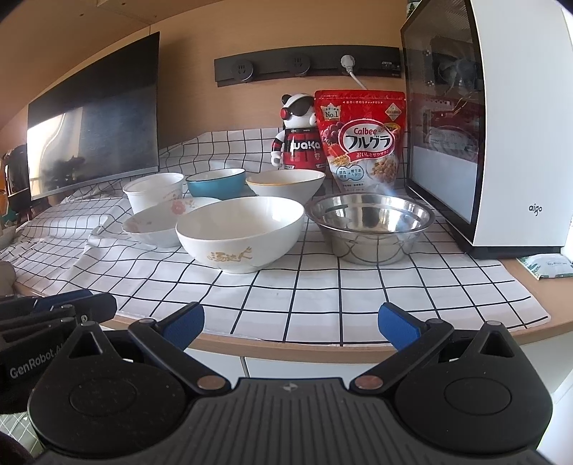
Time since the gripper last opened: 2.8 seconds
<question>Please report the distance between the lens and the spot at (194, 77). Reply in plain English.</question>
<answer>The spot at (194, 77) is at a depth of 25.2 in.</answer>
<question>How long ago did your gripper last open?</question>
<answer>My gripper last opened 2.8 seconds ago.</answer>
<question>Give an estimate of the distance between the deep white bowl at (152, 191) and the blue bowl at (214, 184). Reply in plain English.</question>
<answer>Taking depth into account, the deep white bowl at (152, 191) and the blue bowl at (214, 184) are 5.1 in apart.</answer>
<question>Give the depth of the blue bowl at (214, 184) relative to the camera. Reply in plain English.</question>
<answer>The z-distance from the camera to the blue bowl at (214, 184) is 20.7 in.</answer>
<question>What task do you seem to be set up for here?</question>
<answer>I seem to be set up to handle or sort the bowls on the table.</answer>
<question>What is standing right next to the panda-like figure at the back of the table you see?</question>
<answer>A Calbee snack bag is standing right next to it.</answer>
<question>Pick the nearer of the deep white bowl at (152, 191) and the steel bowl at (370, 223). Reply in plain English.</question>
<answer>Comparing the deep white bowl at (152, 191) with the steel bowl at (370, 223), the nearer to the camera is the steel bowl.</answer>
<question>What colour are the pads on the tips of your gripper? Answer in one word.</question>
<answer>Blue</answer>
